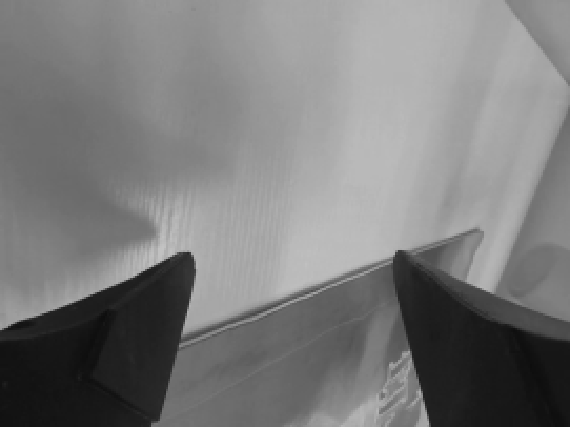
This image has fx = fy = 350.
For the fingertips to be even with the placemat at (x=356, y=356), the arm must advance 30 millimetres.
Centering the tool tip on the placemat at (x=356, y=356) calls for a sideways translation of 64 millimetres to the right.
